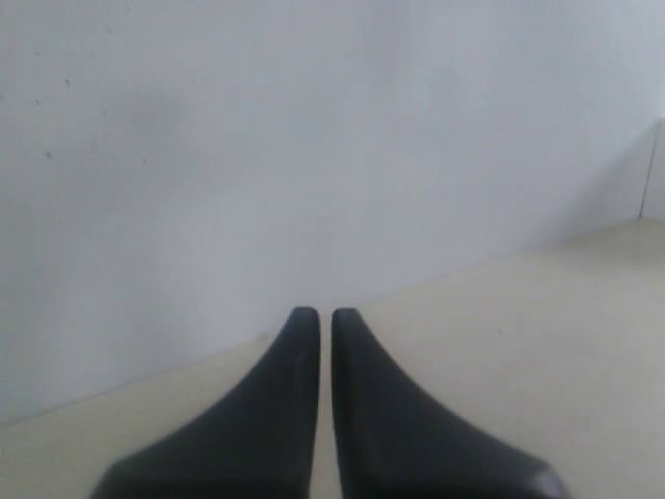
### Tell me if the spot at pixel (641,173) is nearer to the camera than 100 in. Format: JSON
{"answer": true}

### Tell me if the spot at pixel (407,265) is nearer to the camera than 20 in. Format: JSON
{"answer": false}

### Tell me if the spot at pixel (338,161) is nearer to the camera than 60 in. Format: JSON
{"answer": true}

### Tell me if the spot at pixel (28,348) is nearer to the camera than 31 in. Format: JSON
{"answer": true}

